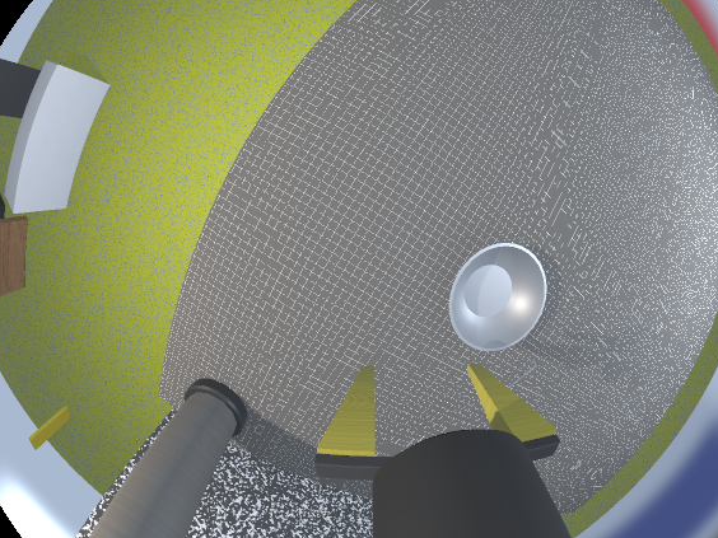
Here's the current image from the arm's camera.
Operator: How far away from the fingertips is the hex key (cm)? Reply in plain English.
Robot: 22.8 centimetres in a straight line.
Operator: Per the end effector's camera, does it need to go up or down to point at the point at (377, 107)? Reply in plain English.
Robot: Up, as the camera sees it.
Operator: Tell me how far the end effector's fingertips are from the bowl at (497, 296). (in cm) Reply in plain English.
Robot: 15.7 centimetres, roughly.
